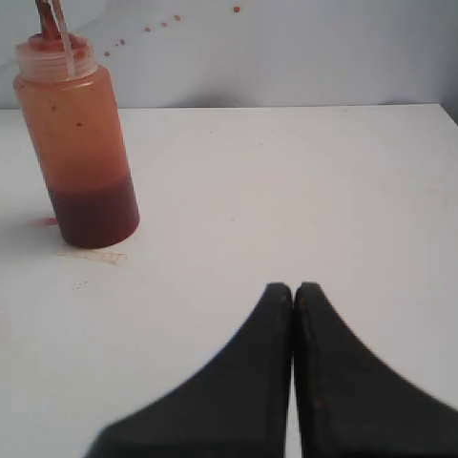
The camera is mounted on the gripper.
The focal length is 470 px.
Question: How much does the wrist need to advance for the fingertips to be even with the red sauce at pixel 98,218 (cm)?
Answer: Roughly 28.3 centimeters

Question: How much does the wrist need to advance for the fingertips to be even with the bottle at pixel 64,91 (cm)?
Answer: Roughly 26.0 centimeters

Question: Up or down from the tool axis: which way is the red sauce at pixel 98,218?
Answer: Down

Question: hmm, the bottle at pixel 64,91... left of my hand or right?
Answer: Left

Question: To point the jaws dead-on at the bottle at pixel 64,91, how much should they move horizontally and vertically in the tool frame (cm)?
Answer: Left: 16.2 centimeters, up: 3.4 centimeters

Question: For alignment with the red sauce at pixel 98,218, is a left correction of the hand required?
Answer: Yes

